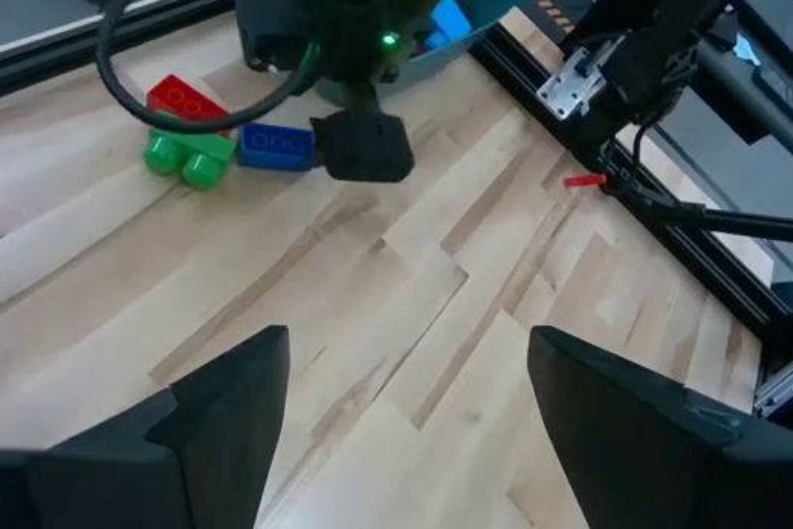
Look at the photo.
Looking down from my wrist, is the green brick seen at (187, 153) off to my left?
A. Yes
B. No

A.

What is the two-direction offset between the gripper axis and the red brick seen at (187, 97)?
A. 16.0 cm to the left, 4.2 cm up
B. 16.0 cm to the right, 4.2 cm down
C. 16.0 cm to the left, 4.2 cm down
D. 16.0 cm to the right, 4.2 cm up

A.

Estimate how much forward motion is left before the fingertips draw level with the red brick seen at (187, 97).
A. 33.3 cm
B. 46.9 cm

A.

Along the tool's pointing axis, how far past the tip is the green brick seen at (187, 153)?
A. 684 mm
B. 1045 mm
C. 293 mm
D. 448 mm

C.

